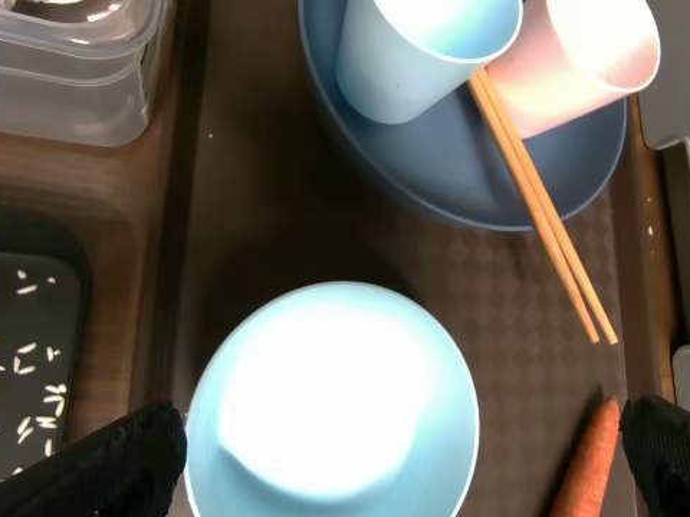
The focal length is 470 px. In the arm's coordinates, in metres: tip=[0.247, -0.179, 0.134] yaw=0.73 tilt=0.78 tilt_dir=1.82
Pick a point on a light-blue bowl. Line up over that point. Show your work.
Light-blue bowl: pixel (334, 422)
Going straight down, the gripper lands at: (275, 388)
Error right in the image ~ 0.029 m
Error up in the image ~ -0.016 m
Image right, in the arm's axes = (cos(yaw), sin(yaw)) = (cos(0.73), sin(0.73)) = (0.745, 0.667)
Image up, in the arm's axes = (-sin(yaw), cos(yaw)) = (-0.667, 0.745)
Move = error right * image right + error up * image up = 0.029 * (0.745, 0.667) + (-0.016) * (-0.667, 0.745) = (0.032, 0.007) m
Target = tip + move = (0.247, -0.179) + (0.032, 0.007) = (0.279, -0.172) m
Length of the move = sqrt(0.032**2 + 0.007**2) = 0.033 m
Lined up to begin with (within 0.02 m)? 0.033 >= 0.02, so no
